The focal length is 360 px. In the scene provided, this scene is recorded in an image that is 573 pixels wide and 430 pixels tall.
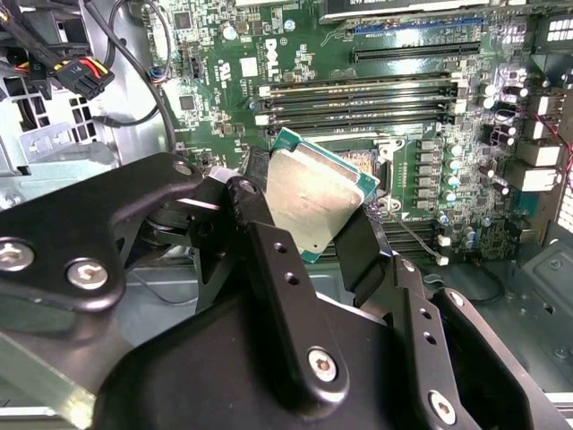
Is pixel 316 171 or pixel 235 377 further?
pixel 316 171

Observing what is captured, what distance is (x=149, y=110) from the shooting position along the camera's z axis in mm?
294

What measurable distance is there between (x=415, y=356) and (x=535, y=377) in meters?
0.20

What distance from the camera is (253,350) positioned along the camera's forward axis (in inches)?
2.68

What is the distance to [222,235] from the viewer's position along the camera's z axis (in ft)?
0.37

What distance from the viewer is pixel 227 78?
27.4cm

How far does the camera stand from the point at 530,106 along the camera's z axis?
10.47 inches

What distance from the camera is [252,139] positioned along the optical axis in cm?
29.3

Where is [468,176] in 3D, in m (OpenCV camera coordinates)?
(0.155, -0.032, 0.298)

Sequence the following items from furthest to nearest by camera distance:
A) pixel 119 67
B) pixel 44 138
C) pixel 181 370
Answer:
pixel 119 67 > pixel 44 138 > pixel 181 370

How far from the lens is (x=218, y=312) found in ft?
0.24

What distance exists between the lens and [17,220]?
0.220 feet

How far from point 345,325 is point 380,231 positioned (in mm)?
62

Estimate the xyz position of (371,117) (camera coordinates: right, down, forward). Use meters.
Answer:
(0.068, -0.076, 0.281)

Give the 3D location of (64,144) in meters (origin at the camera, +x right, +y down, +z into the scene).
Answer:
(-0.160, -0.050, 0.254)

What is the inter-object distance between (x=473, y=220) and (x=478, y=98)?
10.7 centimetres

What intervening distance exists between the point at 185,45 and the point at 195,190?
0.20 metres

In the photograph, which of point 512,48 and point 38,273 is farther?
point 512,48

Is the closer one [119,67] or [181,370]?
[181,370]

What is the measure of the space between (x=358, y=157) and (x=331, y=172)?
152 millimetres

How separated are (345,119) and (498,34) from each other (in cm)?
12.4

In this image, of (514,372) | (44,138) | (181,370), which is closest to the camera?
(181,370)

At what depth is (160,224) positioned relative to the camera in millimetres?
106
